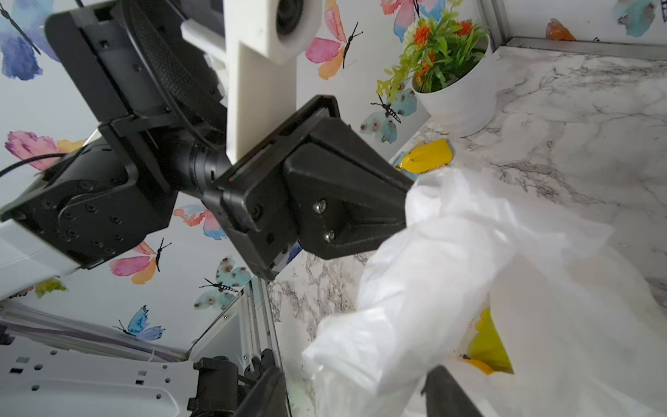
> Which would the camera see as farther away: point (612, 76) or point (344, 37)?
Point (344, 37).
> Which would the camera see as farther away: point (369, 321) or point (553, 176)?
Point (553, 176).
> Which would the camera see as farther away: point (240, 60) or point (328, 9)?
Point (328, 9).
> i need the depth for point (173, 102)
Approximately 15.4 centimetres.
